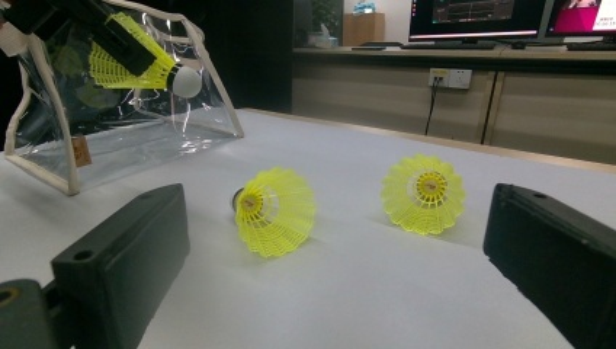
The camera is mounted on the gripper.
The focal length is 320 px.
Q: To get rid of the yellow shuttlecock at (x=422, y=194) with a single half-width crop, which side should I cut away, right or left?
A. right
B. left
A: A. right
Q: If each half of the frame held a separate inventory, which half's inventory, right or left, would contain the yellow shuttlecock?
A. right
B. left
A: A. right
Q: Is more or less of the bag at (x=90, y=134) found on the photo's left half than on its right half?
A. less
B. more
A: B. more
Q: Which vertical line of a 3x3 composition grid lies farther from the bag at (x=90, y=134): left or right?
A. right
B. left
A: A. right
